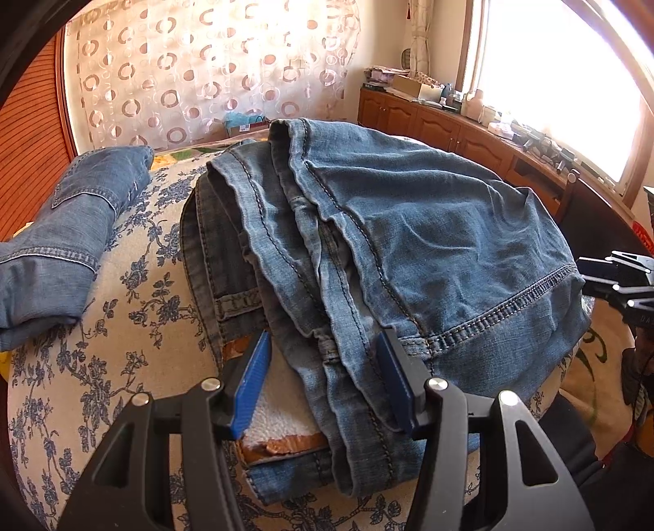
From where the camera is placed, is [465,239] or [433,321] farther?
[465,239]

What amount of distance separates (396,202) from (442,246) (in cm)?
4.2

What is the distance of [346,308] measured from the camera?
0.114m

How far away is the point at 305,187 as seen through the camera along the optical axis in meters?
0.142

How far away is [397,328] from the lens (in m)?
0.113

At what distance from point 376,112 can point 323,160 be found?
80.79 inches

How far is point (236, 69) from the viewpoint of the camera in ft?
4.317

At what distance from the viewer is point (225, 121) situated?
156.1 cm

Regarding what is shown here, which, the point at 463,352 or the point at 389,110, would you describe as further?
the point at 389,110

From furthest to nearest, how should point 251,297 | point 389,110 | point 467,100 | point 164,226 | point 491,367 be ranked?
point 389,110, point 467,100, point 164,226, point 251,297, point 491,367

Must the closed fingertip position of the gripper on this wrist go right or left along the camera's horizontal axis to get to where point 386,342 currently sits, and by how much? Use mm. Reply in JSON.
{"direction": "right", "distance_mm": 26}

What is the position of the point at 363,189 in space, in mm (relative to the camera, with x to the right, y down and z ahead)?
(25, -53, 155)

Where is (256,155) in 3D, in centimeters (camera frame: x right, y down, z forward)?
(-4.3, -7.3, 14.2)

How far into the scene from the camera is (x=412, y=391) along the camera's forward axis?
0.232 feet

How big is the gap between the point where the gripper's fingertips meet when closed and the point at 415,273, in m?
0.060

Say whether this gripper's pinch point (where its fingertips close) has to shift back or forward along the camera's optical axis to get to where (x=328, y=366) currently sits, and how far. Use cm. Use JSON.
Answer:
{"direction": "back", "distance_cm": 3.0}

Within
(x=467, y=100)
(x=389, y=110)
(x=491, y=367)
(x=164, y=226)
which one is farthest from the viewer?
(x=389, y=110)

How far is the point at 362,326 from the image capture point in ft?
0.364

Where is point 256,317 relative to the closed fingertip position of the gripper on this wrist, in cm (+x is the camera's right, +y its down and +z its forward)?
(-3.7, -1.0, 0.2)

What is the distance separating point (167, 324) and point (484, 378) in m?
0.189

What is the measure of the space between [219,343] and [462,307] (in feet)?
0.444

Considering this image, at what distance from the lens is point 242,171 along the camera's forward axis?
5.29 inches

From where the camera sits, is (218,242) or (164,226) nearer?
(218,242)

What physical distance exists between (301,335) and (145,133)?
2089mm

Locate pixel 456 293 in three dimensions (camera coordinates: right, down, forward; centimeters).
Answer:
(7.2, 1.2, 12.5)

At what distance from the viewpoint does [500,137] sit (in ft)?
3.204

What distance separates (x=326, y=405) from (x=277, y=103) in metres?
2.102
